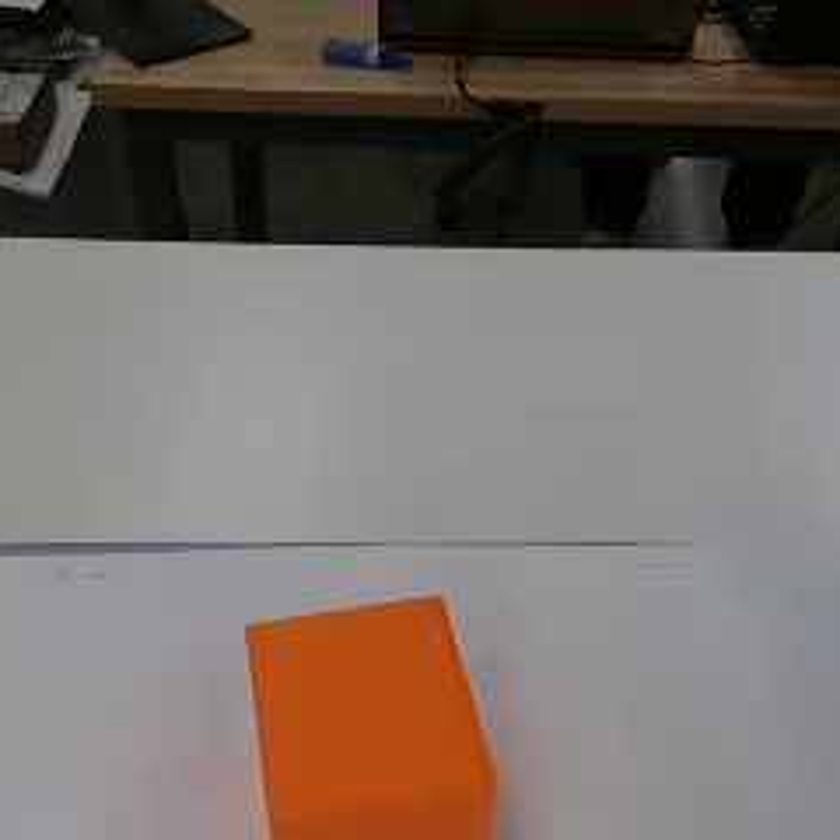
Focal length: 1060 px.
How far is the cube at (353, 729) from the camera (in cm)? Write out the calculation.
Real span ≈ 4.9 cm
Endpoints: (260, 741), (476, 715)
Span in the image = √((476 - 260)² + (741 - 715)²) = 218 px
Distance from the camera = focal length × real span / span in the image = 1060 × 4.9 / 218 = 23.8 cm
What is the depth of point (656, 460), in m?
0.59
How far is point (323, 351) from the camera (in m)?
0.68
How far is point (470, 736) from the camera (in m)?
0.24
